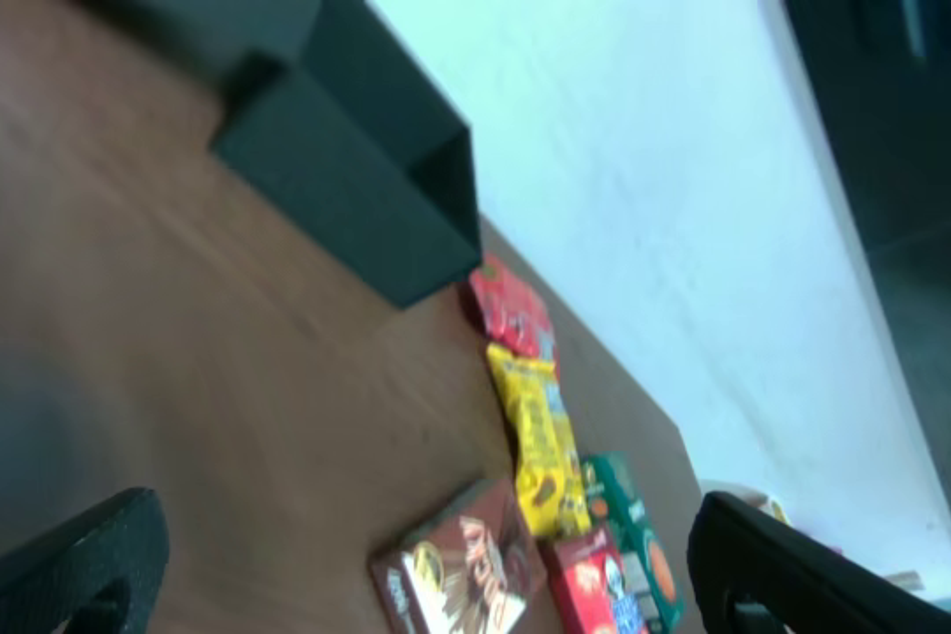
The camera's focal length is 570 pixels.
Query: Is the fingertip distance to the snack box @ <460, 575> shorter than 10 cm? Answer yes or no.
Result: No
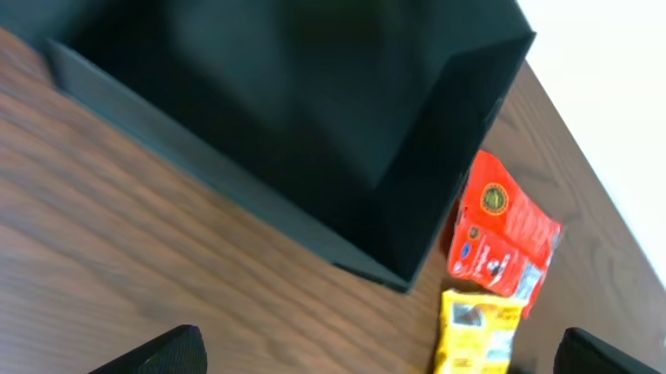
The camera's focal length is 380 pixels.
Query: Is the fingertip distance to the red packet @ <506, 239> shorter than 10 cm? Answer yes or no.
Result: No
